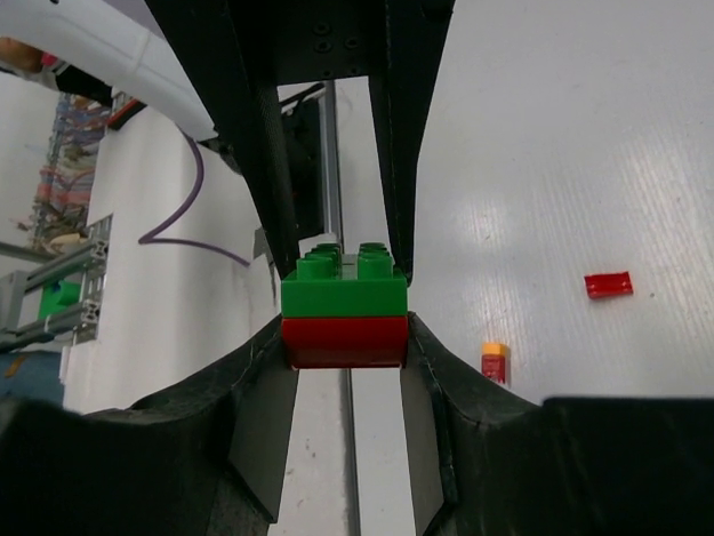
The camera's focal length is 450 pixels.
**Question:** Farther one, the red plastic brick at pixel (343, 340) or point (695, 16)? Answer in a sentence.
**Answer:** Between the red plastic brick at pixel (343, 340) and point (695, 16), the more distant from the lens is point (695, 16).

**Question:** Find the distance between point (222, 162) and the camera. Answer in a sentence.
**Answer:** The depth of point (222, 162) is 70.7 centimetres.

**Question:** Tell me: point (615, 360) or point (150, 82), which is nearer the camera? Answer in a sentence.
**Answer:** Of point (615, 360) and point (150, 82), the lower depth value goes to point (615, 360).

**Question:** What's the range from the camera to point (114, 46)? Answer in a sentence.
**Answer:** The camera sees point (114, 46) at a depth of 37.7 centimetres.

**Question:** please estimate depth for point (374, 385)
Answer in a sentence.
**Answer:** The depth of point (374, 385) is 45.1 centimetres.

